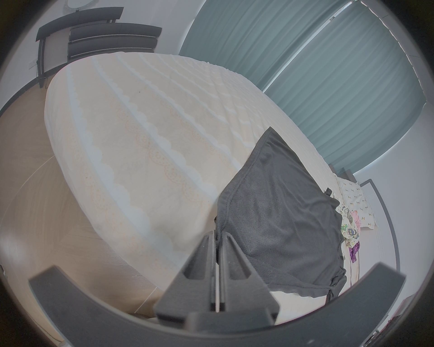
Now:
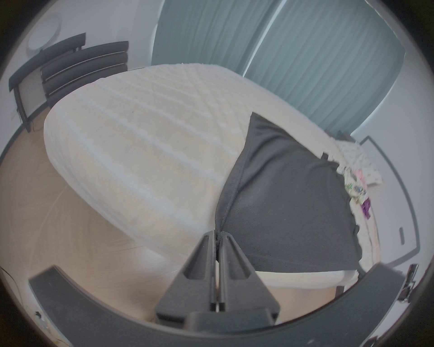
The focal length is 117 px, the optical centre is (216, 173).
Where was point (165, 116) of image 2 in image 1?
[174, 106]
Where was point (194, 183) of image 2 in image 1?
[186, 199]
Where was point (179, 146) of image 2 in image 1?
[179, 145]
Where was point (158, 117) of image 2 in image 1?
[166, 105]
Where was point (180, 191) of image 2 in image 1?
[165, 205]
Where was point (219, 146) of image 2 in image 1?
[227, 157]
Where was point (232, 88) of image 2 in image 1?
[251, 100]
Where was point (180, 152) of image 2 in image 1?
[178, 153]
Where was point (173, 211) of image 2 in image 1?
[149, 231]
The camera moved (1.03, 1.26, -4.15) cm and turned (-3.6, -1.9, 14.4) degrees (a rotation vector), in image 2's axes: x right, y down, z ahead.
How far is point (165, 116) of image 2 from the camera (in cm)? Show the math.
In image 1: (174, 106)
Lens distortion: too large to triangulate
Depth by eye ≈ 22.8 cm
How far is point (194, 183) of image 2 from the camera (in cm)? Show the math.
In image 1: (186, 199)
Lens distortion: small
Without the rotation = (186, 199) rotated by (3.6, 1.9, -14.4) degrees = (197, 197)
Shift in y = 197 - 183 = 14 px
Pixels from centre = 197 - 173 = 24 px
Depth = (focal length * move down - pixels from centre * move ahead) / shift = (117 * 1.26 - 24 * (-4.15)) / 14 = (147.42 - (-99.6)) / 14 = 247.02 / 14 = 17.6 cm
